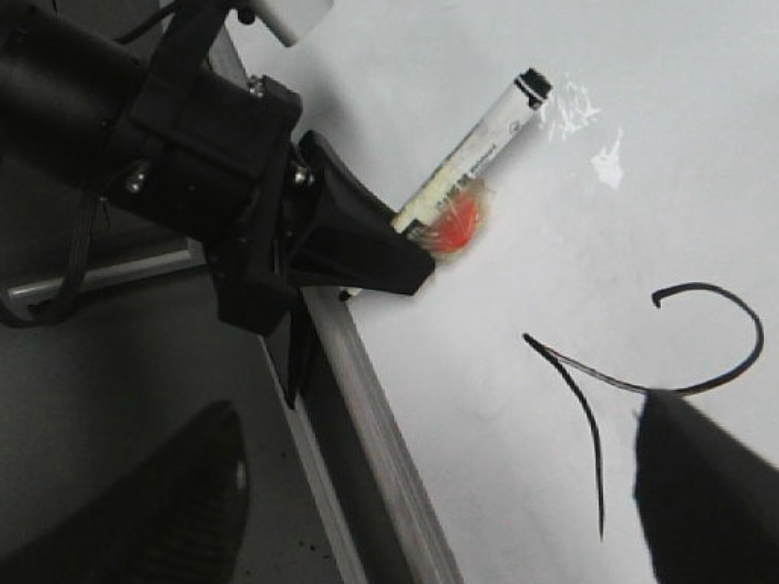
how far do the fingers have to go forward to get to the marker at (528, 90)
219 mm
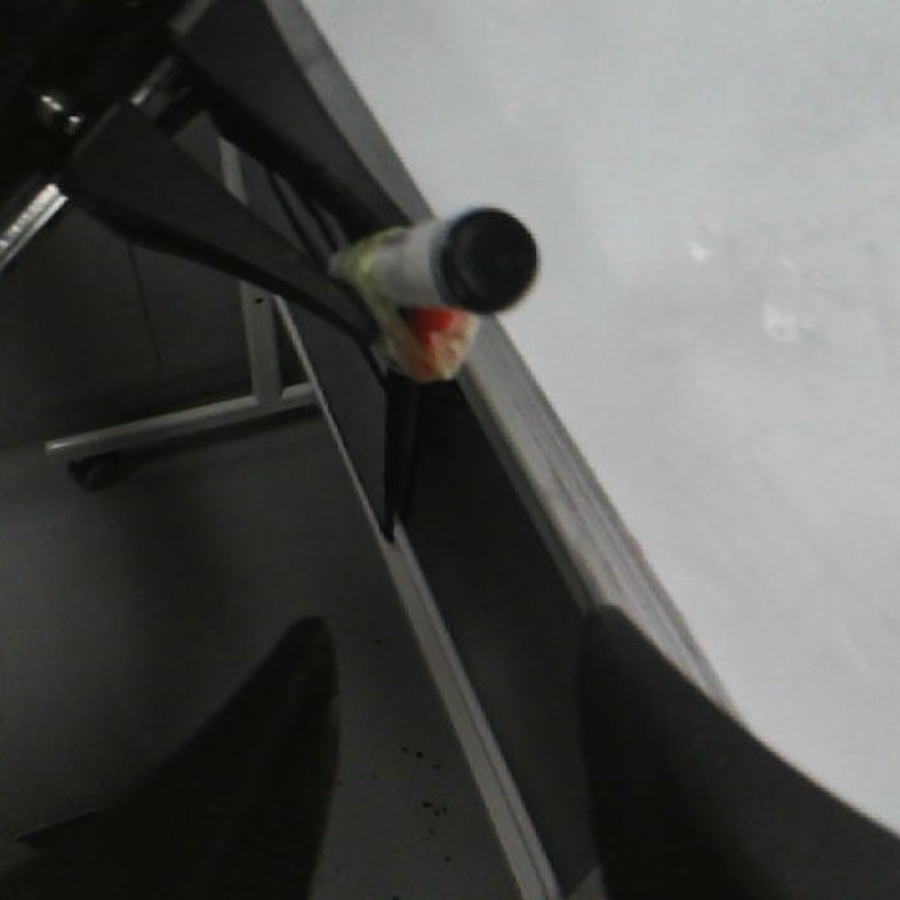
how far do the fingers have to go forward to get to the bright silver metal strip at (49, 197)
109 mm
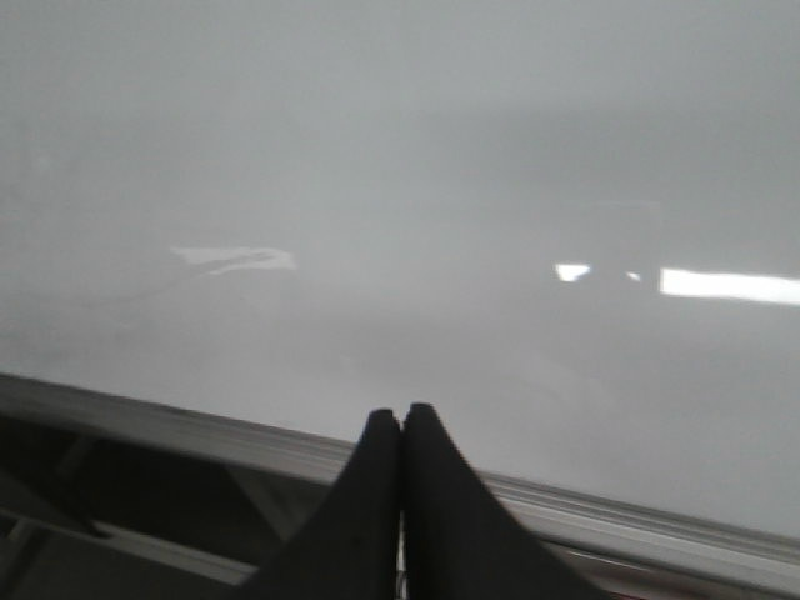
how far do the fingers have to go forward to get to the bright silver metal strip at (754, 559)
64 mm
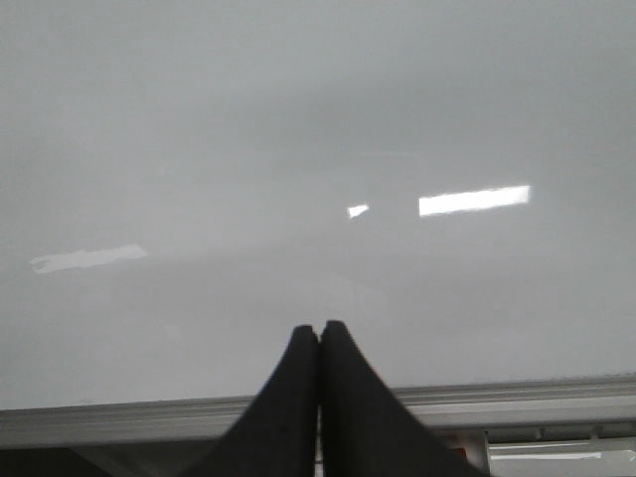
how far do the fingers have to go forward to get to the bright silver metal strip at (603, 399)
74 mm
